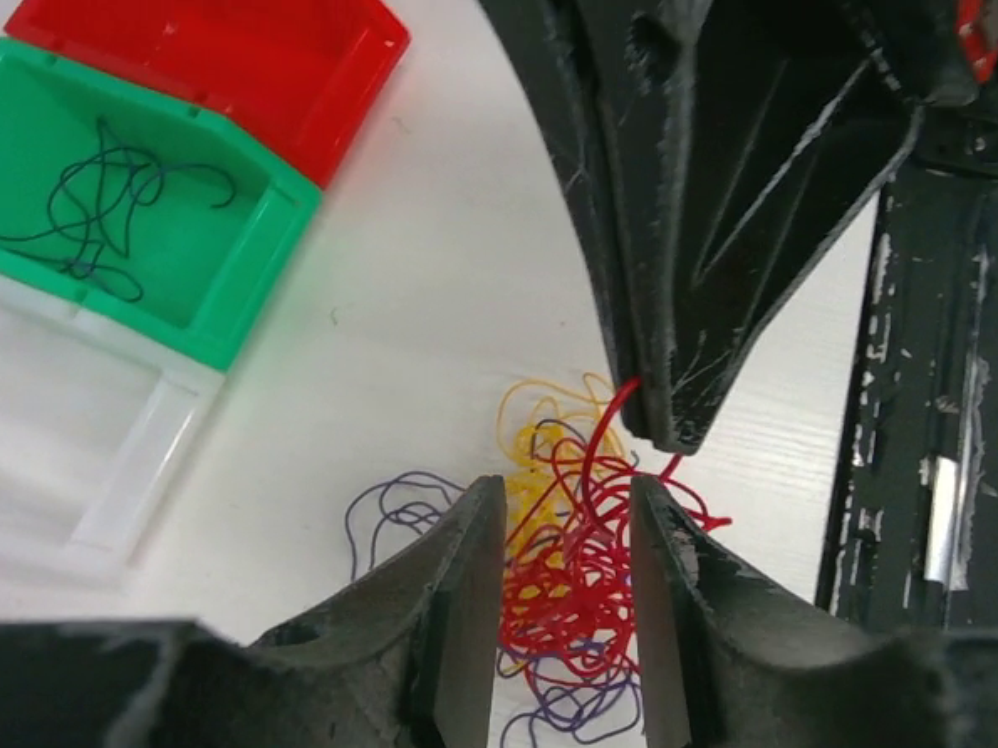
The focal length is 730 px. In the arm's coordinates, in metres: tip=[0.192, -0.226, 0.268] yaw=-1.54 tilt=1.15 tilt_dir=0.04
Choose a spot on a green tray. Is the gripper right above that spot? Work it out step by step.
Green tray: pixel (17, 128)
Spot straight below the gripper: (588, 557)
Gap right in the picture: about -0.318 m
Gap up in the picture: about 0.238 m
Picture right, in the arm's axes = (cos(yaw), sin(yaw)) = (cos(-1.54), sin(-1.54)) = (0.031, -1.000)
Picture up, in the arm's axes = (-sin(yaw), cos(yaw)) = (1.000, 0.031)
Move = gap right * picture right + gap up * picture up = -0.318 * (0.031, -1.000) + 0.238 * (1.000, 0.031) = (0.228, 0.325) m
New position = tip + move = (0.192, -0.226) + (0.228, 0.325) = (0.420, 0.099) m
Length of the move = sqrt(0.228^2 + 0.325^2) = 0.397 m
Lined up (within 0.02 m)? 0.397 >= 0.02, so no
